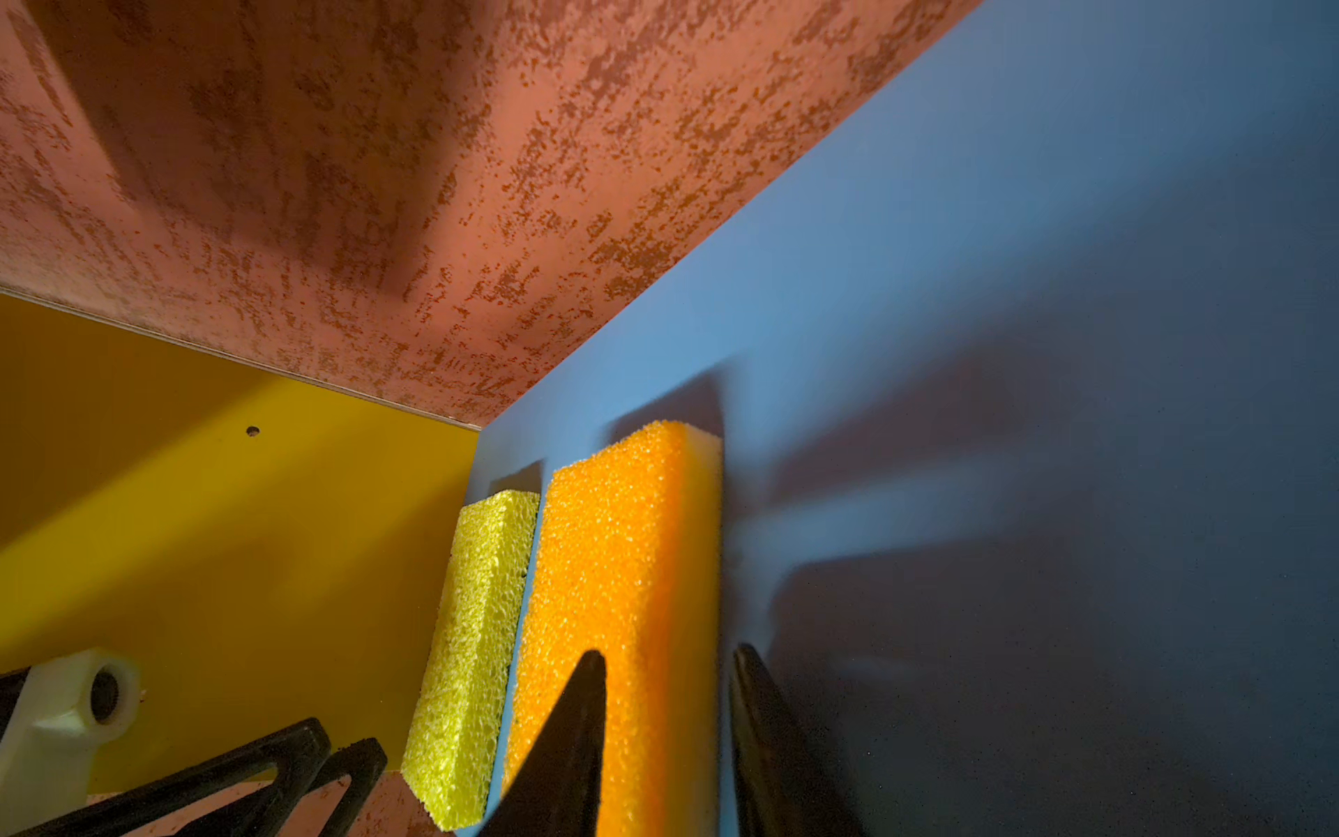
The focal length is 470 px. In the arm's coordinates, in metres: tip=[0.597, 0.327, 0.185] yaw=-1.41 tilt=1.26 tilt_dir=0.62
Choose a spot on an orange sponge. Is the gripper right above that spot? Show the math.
Orange sponge: pixel (614, 579)
Going straight down, the gripper lands at: (682, 678)
Gap right in the image ≈ -0.020 m
Gap up in the image ≈ 0.021 m
Image right, in the arm's axes = (cos(yaw), sin(yaw)) = (cos(-1.41), sin(-1.41)) = (0.160, -0.987)
Image up, in the arm's axes = (-sin(yaw), cos(yaw)) = (0.987, 0.160)
Move = gap right · image right + gap up · image up = -0.020 · (0.160, -0.987) + 0.021 · (0.987, 0.160) = (0.018, 0.023) m
Target = tip + move = (0.597, 0.327) + (0.018, 0.023) = (0.615, 0.350) m
Length of the move = √(0.018² + 0.023²) = 0.029 m
Lined up (within 0.02 m)? 0.029 ≥ 0.02, so no
